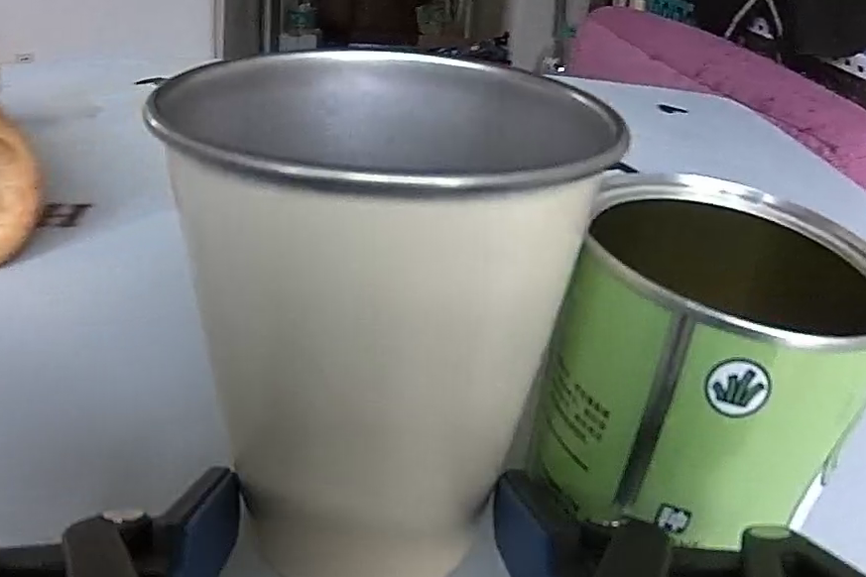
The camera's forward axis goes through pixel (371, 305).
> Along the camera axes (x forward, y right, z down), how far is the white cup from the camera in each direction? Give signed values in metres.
0.087, 0.002, -0.010
